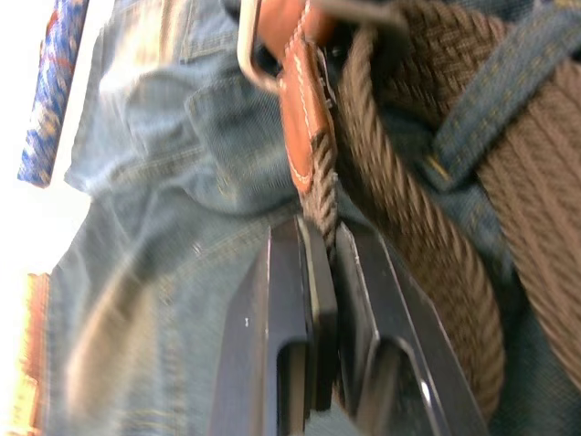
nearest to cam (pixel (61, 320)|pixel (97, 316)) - pixel (97, 316)
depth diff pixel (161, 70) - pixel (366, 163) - 0.19 meters
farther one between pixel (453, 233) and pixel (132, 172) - pixel (132, 172)
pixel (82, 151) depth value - 0.39 meters
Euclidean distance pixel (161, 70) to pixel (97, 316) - 0.19 meters
